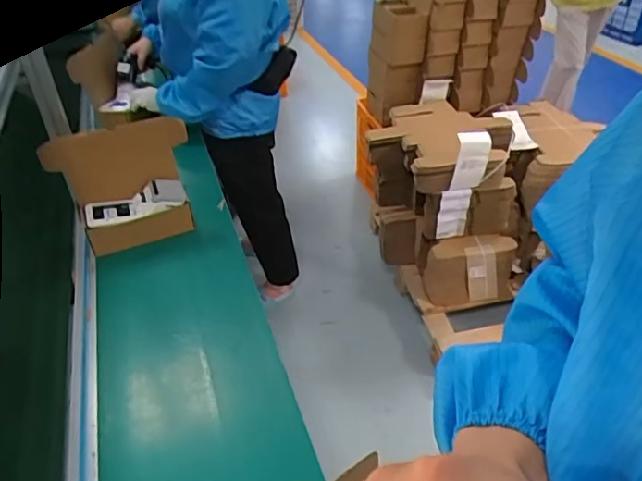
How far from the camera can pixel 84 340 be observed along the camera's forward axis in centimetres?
99.4

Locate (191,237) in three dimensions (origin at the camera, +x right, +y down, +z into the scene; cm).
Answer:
(-29.2, -0.7, 121.1)

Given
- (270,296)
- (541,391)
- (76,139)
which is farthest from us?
(270,296)

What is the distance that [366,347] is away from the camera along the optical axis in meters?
1.948

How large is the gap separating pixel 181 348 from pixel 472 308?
129.7cm

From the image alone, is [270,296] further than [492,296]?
Yes

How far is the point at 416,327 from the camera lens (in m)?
2.029

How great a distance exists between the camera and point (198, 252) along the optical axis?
1194mm

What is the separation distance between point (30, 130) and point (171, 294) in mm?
440

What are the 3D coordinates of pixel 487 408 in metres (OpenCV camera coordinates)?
(0.101, 0.102, 0.327)

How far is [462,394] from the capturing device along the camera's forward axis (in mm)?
354

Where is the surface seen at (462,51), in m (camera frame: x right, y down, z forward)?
(0.610, -0.818, 2.330)

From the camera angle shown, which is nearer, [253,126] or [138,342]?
[138,342]

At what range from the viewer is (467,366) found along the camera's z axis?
0.352 m

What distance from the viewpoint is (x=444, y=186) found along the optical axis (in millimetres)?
1863

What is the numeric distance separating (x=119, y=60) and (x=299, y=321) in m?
1.083

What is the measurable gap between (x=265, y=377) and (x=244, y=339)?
104 mm

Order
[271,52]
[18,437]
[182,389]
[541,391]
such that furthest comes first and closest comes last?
[271,52], [182,389], [18,437], [541,391]

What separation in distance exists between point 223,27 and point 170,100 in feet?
0.943

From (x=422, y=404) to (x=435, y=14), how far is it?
1.537 m

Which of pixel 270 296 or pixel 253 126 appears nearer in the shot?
pixel 253 126

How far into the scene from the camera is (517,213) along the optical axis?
201.1cm

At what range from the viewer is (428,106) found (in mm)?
2253
